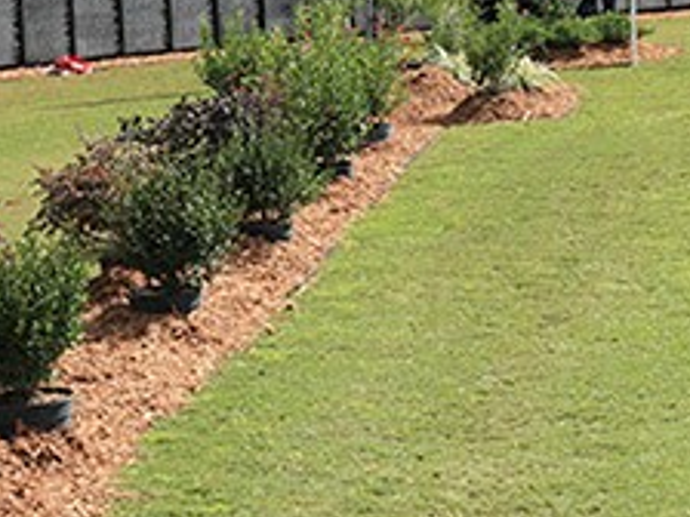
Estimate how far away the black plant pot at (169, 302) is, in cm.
1108.6
